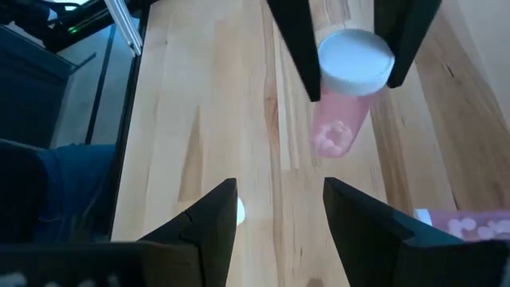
sideways + vertical offset from gripper axis to the pink bottle at (356, 58)
A: left by 0.023 metres and down by 0.052 metres B: right by 0.023 metres and down by 0.052 metres C: right by 0.023 metres and up by 0.052 metres D: left by 0.023 metres and up by 0.052 metres
Answer:
C
